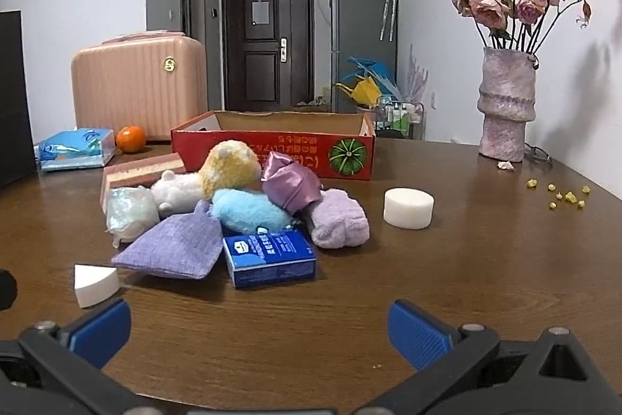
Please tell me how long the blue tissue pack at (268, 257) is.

Around 7.8cm, longest side.

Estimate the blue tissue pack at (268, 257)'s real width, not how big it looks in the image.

Maybe 4.9cm.

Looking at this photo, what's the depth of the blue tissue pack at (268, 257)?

About 33.9cm.

